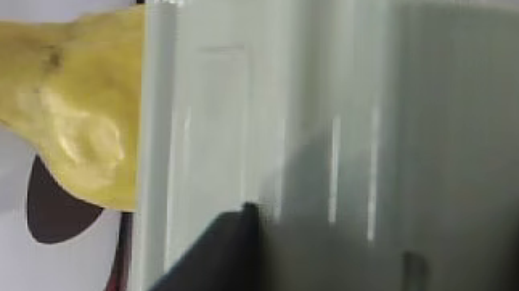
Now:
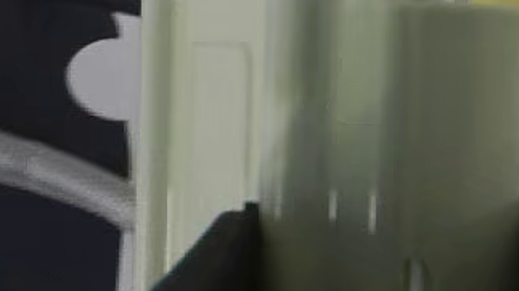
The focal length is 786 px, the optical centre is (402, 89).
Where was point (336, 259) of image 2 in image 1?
moved
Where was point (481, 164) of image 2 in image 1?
moved
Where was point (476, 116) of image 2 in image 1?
moved
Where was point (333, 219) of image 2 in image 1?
moved
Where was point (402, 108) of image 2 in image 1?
moved
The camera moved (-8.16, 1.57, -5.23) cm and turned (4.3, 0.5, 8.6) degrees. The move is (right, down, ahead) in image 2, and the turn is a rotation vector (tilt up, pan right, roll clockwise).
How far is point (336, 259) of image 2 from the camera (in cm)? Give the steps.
In image 1: it moved, so can't triangulate
Depth ≈ 10.3 cm
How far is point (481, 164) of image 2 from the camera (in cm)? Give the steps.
In image 1: it moved, so can't triangulate
Depth ≈ 10.4 cm
